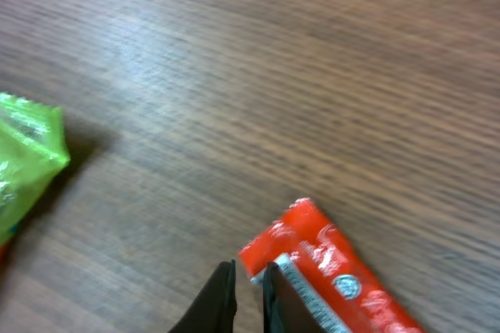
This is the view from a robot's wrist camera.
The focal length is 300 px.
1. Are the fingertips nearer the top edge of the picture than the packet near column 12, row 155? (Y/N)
N
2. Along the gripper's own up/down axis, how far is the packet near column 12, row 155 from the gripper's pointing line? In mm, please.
up 27 mm
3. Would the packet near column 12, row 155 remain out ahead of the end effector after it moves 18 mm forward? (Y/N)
Y
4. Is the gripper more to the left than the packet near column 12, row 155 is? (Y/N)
N
